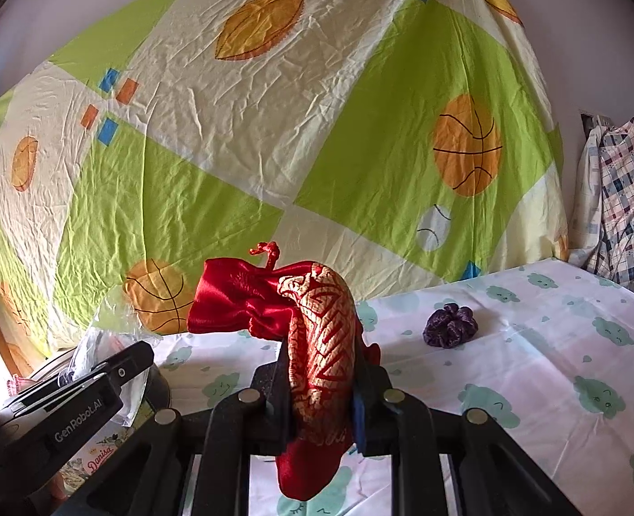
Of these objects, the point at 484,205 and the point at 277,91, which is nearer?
the point at 277,91

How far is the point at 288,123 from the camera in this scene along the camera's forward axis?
1.122 ft

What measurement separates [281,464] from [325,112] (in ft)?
1.228

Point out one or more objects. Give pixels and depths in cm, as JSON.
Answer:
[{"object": "dark purple velvet scrunchie", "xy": [449, 318], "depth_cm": 28.4}]

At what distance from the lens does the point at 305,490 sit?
79 millimetres

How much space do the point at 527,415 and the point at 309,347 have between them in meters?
0.206

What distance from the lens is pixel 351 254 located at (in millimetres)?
420

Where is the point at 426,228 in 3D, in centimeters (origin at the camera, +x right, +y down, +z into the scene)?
(16.9, -4.7, 40.1)

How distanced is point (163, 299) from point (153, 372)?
17.3cm

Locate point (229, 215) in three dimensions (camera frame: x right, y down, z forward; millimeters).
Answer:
(-122, -60, 372)

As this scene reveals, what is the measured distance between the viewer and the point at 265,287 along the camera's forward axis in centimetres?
12.5

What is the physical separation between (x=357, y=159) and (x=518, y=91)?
32.5 centimetres

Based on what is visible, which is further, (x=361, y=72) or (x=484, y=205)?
(x=484, y=205)

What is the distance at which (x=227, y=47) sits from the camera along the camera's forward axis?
30.1cm

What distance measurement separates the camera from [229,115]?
33.0 cm

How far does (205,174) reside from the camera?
13.75 inches

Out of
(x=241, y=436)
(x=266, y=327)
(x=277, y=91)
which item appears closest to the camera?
(x=241, y=436)

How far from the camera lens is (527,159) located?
1.133 ft
